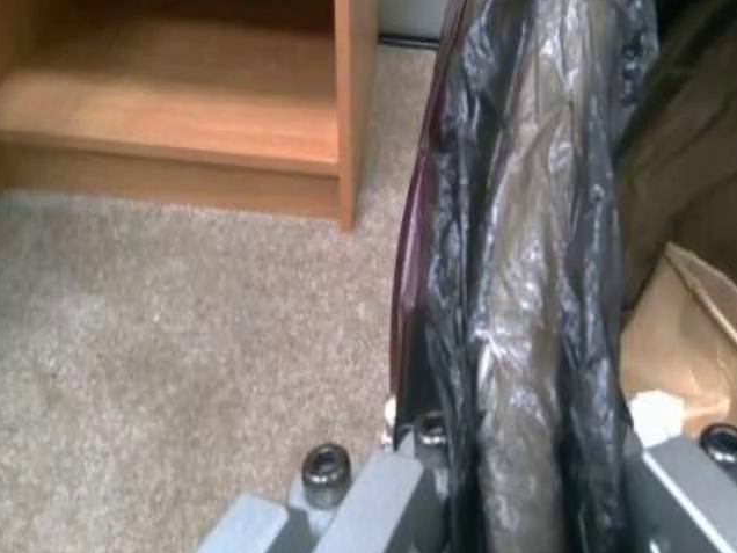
closest to lens, the surface at (253, 413) or the surface at (93, 230) = surface at (253, 413)
farther one between the wooden nightstand at (173, 36) and the surface at (220, 292) = wooden nightstand at (173, 36)
estimated depth of the surface at (379, 62) (meters) = 0.824
the surface at (183, 58) distance from the wooden nightstand at (173, 36) (meters) = 0.041
straight-line distance the surface at (315, 171) to the surface at (93, 230) (meters) = 0.234
the surface at (183, 58) depth (meters) = 0.692
